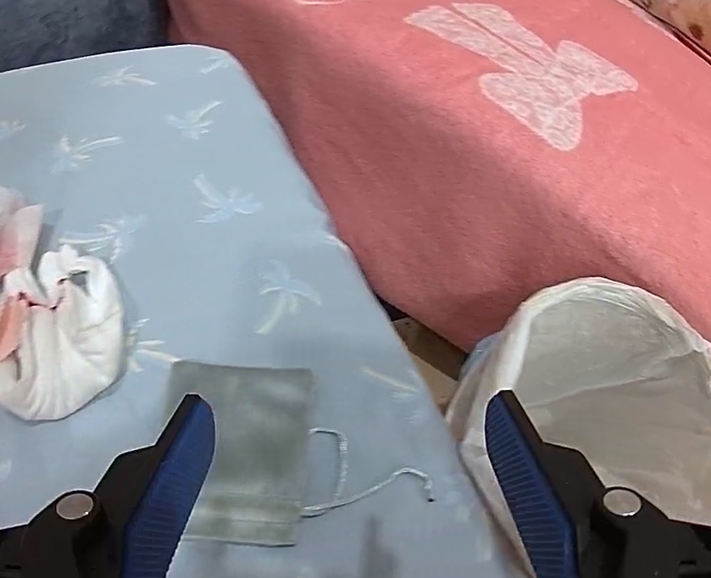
Q: how about the surface at (641, 241), is it farther than 200 millimeters from the camera
True or false?
A: true
Q: So how far away from us is the thin grey pouch located at (252, 459) in this picture? A rough figure will do.
A: around 250 millimeters
Q: Is the surface at (267, 80) or the surface at (19, 311) the nearer one?
A: the surface at (19, 311)
Q: Taking 210 millimeters as the threshold, is the surface at (596, 134) beyond it from the camera? True or false?
A: true
